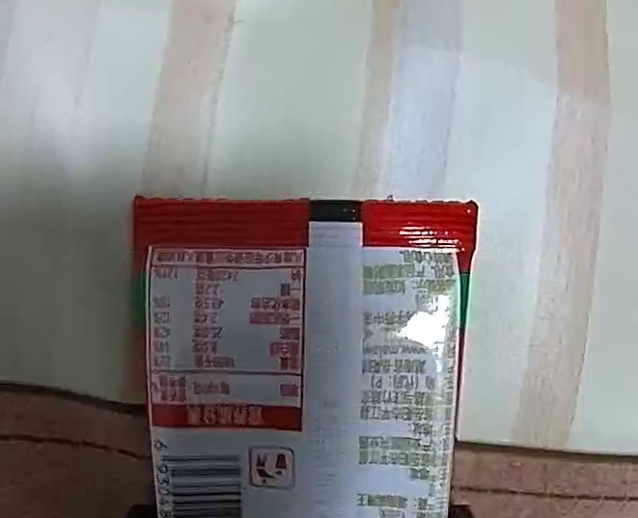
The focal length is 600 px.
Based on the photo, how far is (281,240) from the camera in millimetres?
97

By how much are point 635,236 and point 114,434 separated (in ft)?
0.36

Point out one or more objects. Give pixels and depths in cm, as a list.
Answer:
- long red-and-silver foil sachet (302, 477): 9.5 cm

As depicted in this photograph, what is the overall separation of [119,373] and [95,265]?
0.79 inches

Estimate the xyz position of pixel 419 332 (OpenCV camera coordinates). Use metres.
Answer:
(0.017, 0.012, 0.097)

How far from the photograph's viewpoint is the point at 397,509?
95 millimetres

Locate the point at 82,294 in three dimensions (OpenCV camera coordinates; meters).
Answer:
(-0.042, 0.005, 0.099)

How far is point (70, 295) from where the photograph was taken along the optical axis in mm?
99

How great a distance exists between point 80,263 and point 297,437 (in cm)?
4.9

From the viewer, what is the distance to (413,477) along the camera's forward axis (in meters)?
0.10

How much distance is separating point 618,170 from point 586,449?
0.06 meters

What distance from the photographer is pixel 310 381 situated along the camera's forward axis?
0.315 ft

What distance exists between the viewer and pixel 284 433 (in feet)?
0.31

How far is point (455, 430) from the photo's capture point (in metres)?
0.10

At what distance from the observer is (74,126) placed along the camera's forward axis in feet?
0.33
